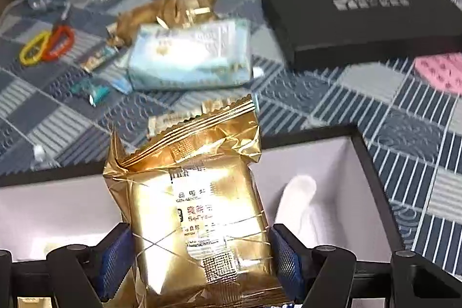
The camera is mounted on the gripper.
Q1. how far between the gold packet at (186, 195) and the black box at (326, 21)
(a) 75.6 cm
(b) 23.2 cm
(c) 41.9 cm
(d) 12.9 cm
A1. (c) 41.9 cm

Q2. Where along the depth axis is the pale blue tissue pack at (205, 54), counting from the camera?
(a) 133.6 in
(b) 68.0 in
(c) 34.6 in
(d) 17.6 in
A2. (d) 17.6 in

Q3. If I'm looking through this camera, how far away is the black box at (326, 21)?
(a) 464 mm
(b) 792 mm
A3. (a) 464 mm

